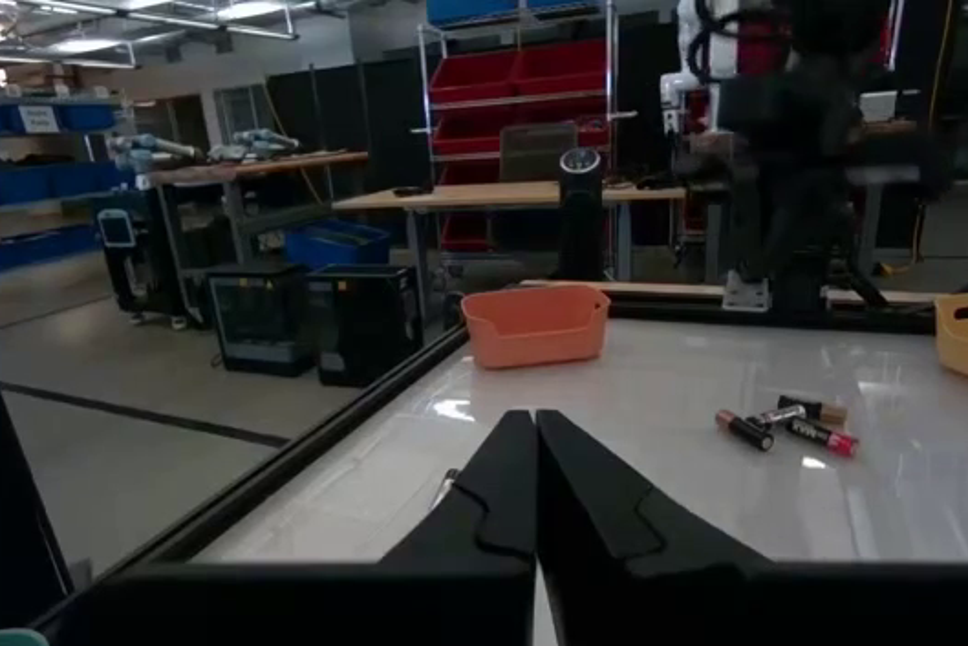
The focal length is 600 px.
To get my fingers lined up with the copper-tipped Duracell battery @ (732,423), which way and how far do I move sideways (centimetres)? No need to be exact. It's 19 cm right.
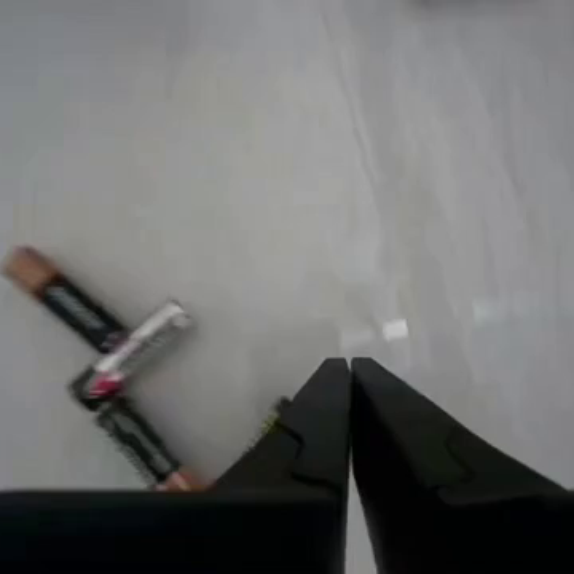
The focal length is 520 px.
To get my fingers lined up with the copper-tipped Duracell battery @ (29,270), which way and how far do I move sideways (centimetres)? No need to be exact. It's 11 cm left.
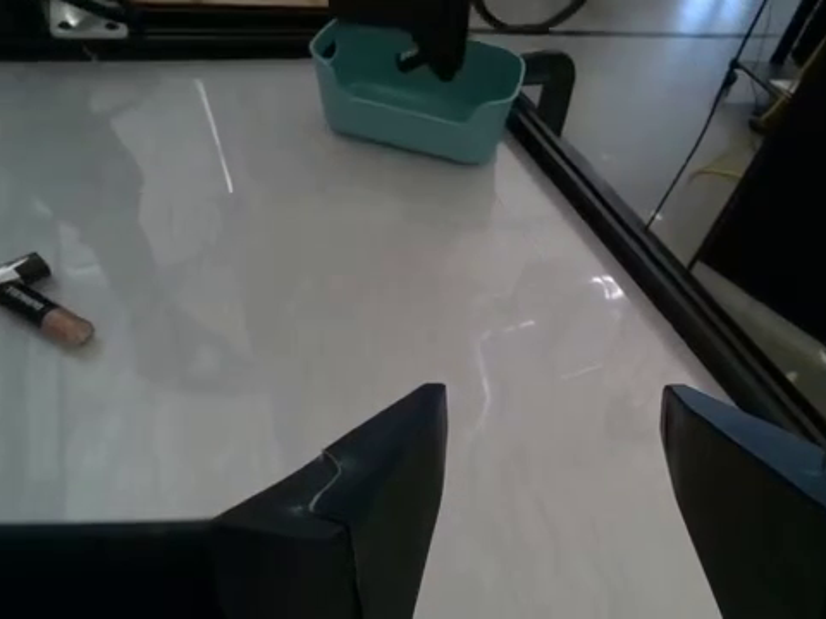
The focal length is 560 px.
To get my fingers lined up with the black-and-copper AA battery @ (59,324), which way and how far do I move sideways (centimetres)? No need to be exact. It's 22 cm left.
